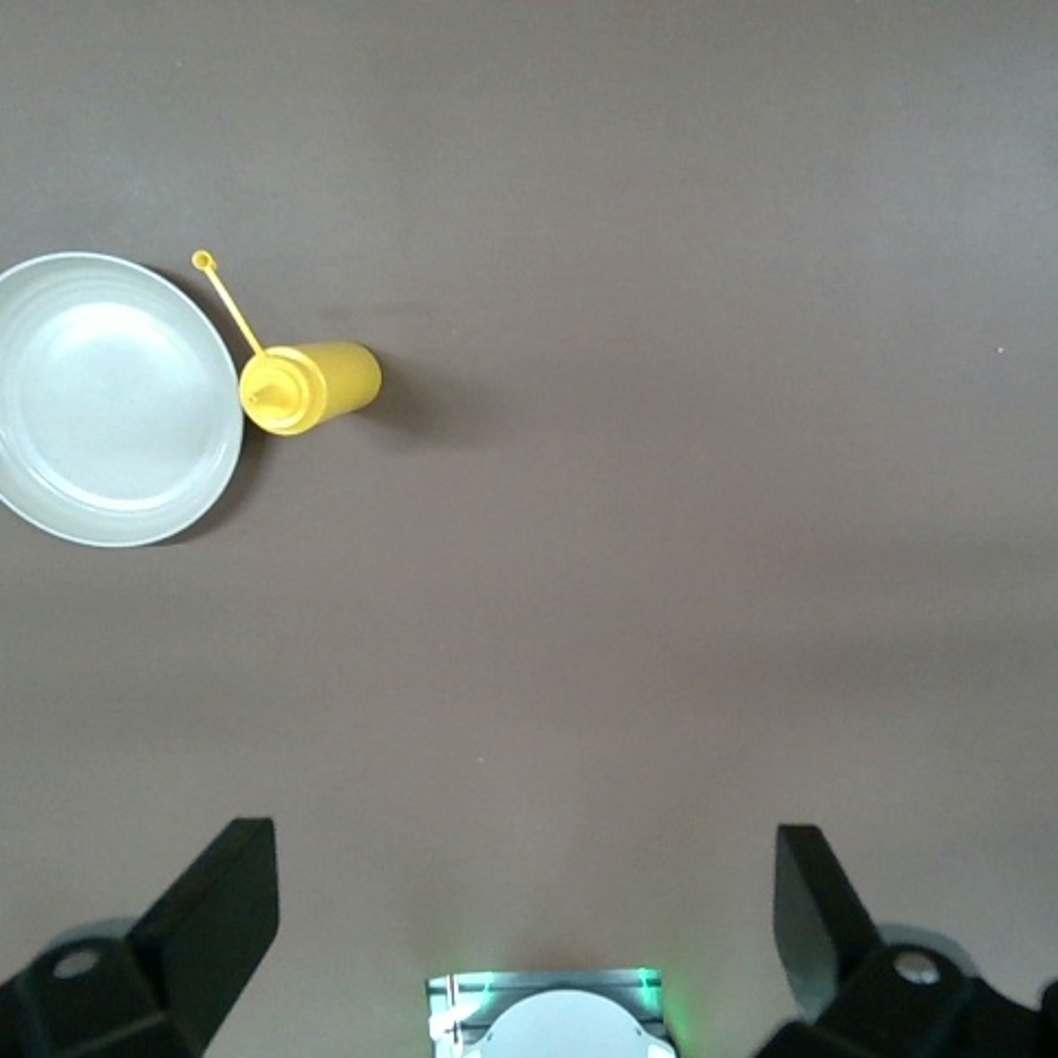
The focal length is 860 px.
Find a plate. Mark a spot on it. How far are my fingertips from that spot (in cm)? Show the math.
Where the fingertips would meet: pixel (533, 843), depth ≈ 16.4 cm
Plate: pixel (91, 380), depth ≈ 59.2 cm
Forward = object depth - fingertip depth = 59.2 - 16.4 = 42.8 cm
Right of the fingertips ≈ -33.8 cm
Down from the fingertips ≈ -16.7 cm
Total distance = √(forward² + right² + down²) = √(42.8² + (-33.8)² + (-16.7)²) = 57.0 cm
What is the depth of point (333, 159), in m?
0.566
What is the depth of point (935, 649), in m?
0.653
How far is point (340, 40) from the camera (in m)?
0.550
